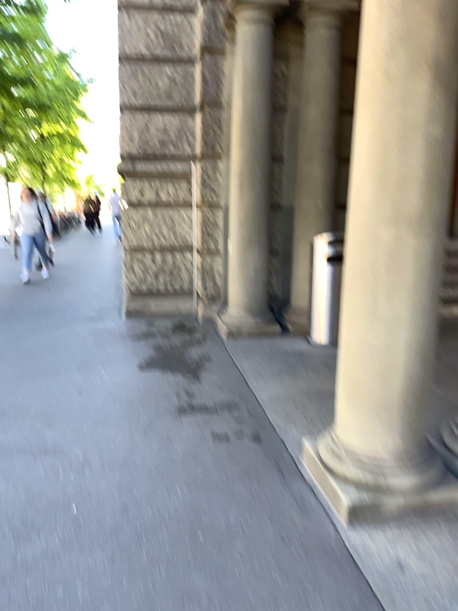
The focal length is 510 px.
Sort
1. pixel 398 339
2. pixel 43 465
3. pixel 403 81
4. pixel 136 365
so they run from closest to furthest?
pixel 403 81 → pixel 398 339 → pixel 43 465 → pixel 136 365

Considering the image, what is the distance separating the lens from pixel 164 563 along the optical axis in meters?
1.98

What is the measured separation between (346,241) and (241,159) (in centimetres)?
291

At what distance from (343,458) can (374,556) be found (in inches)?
17.1

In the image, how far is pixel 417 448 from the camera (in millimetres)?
2305

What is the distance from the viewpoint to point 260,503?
7.74 feet

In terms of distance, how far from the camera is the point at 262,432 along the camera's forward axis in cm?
310

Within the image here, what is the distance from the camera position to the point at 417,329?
215 cm

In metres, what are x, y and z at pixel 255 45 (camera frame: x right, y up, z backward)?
(0.23, 2.37, -4.69)

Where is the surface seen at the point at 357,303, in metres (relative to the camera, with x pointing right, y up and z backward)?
(0.55, 0.00, -2.20)

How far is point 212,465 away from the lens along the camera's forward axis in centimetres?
270

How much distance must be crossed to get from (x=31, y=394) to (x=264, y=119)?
10.5 ft

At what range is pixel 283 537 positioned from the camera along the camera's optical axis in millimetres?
2135

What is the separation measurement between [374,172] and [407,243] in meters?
0.32

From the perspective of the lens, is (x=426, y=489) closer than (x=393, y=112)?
No

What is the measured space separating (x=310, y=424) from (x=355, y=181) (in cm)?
163

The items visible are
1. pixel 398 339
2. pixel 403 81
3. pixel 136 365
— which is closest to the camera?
pixel 403 81

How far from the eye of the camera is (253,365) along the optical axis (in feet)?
14.3

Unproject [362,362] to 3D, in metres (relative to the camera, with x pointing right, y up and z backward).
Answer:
(0.58, -0.26, -2.23)

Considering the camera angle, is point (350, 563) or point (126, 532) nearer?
point (350, 563)

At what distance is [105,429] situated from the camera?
123 inches

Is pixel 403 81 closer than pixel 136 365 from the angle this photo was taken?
Yes

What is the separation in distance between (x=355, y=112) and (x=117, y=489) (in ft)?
6.68
